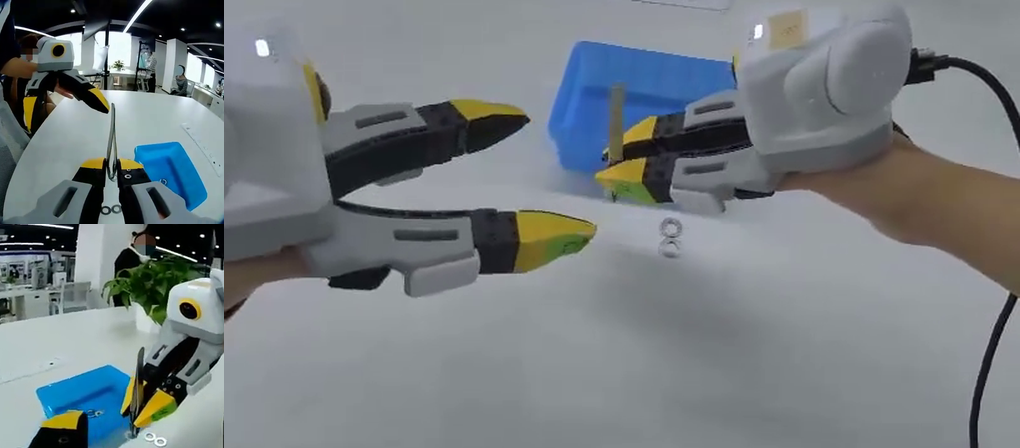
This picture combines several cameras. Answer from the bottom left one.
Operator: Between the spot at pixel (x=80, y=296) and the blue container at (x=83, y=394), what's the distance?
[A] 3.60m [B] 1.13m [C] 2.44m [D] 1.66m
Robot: [C] 2.44m
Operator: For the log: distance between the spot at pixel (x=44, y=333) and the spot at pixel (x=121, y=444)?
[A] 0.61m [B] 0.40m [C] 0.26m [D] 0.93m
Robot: [A] 0.61m
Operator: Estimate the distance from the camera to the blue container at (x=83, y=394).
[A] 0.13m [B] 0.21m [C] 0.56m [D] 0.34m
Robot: [D] 0.34m
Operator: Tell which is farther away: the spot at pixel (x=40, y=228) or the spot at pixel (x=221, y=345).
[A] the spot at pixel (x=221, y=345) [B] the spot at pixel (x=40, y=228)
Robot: [B] the spot at pixel (x=40, y=228)
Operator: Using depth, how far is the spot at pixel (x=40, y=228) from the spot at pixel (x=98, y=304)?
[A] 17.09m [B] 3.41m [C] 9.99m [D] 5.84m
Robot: [B] 3.41m
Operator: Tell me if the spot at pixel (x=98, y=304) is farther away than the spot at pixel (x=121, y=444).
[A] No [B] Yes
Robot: [B] Yes
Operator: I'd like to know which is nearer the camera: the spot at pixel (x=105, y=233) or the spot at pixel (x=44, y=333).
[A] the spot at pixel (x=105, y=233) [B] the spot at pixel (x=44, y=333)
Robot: [B] the spot at pixel (x=44, y=333)
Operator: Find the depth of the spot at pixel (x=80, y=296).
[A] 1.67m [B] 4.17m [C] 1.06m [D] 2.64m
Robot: [D] 2.64m
